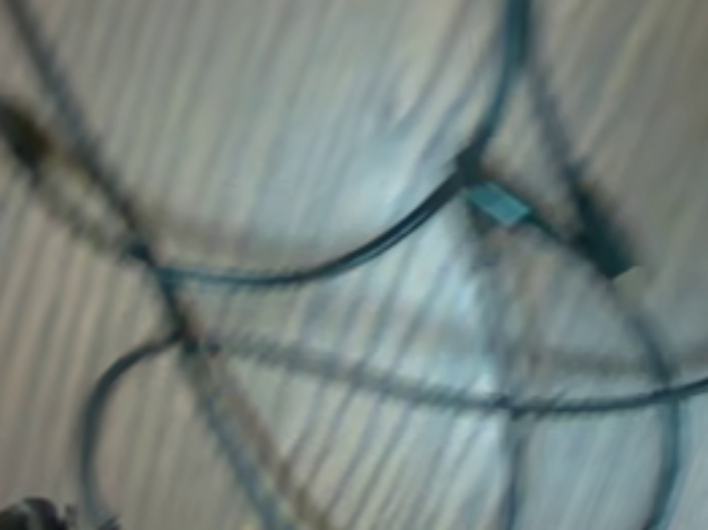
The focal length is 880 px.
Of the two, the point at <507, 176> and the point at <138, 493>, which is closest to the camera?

point at <507, 176>

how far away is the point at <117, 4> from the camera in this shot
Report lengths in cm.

29.6

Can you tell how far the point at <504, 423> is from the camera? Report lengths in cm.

28.3

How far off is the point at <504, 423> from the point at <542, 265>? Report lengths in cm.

5.4

